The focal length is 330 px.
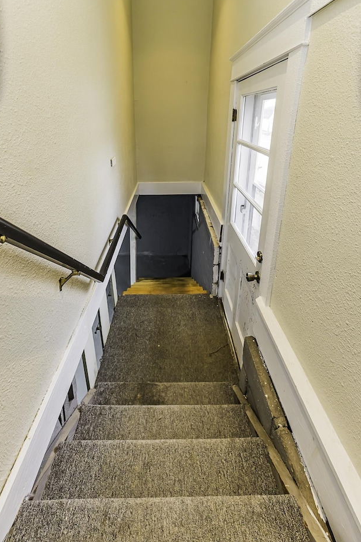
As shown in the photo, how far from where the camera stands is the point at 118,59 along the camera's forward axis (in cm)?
277

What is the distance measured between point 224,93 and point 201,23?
149 cm

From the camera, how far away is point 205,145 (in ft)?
14.0

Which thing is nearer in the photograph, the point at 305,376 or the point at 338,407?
the point at 338,407

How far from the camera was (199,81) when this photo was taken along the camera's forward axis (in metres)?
3.95

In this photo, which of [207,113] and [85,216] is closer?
[85,216]

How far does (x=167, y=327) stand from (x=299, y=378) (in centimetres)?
179

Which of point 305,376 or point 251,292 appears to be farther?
point 251,292

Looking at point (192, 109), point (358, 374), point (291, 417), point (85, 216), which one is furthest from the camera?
point (192, 109)

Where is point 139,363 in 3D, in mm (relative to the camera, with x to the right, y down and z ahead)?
(-301, 684, 2492)

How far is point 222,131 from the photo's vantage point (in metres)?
3.01

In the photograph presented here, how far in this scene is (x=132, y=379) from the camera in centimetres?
236

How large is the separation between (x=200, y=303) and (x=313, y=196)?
2.16 metres

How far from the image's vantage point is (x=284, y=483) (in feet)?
3.77

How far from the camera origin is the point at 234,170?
251cm

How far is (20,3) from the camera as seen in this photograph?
95cm

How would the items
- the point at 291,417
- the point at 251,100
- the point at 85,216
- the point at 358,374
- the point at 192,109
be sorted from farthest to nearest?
the point at 192,109 > the point at 251,100 > the point at 85,216 > the point at 291,417 > the point at 358,374

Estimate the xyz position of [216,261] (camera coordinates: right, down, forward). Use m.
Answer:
(0.33, -0.09, 3.09)

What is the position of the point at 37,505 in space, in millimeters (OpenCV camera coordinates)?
(-439, 719, 1034)

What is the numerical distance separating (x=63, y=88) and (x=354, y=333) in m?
1.37

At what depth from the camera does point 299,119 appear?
3.91 feet

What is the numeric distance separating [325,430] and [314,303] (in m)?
0.37

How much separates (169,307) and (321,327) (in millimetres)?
2137
